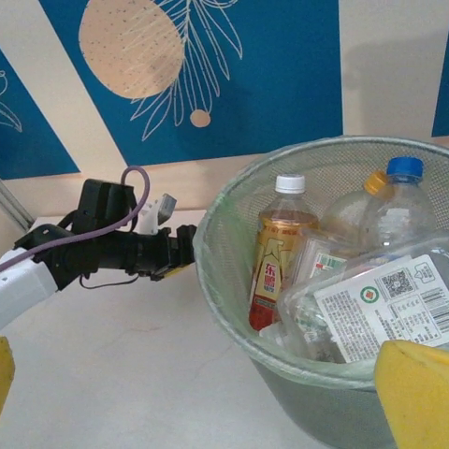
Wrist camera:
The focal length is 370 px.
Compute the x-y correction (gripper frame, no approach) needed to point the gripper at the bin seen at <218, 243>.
2.7 cm to the right, 11.3 cm down
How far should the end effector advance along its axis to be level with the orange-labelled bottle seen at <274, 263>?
Approx. 26.7 cm
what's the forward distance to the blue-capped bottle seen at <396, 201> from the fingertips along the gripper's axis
Approx. 25.0 cm
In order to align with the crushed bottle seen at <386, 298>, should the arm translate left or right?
Right
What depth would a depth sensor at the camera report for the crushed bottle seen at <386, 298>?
Approx. 27.0 cm
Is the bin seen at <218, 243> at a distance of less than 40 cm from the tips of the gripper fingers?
Yes
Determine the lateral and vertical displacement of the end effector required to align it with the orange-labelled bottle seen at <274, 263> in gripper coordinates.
8.9 cm to the right, 14.3 cm down
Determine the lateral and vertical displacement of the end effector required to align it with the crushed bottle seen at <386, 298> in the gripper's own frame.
14.4 cm to the right, 9.8 cm down
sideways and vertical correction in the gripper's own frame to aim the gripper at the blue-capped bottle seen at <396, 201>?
19.2 cm to the right, 6.3 cm down
